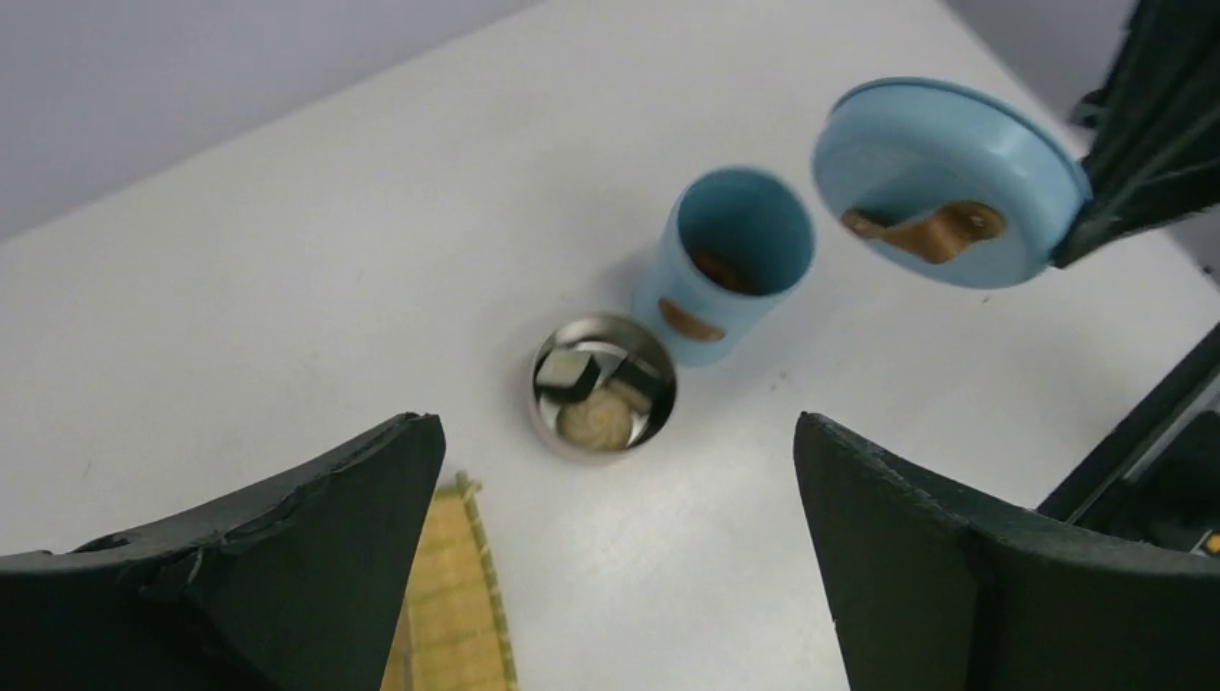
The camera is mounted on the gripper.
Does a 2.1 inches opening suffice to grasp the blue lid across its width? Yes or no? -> No
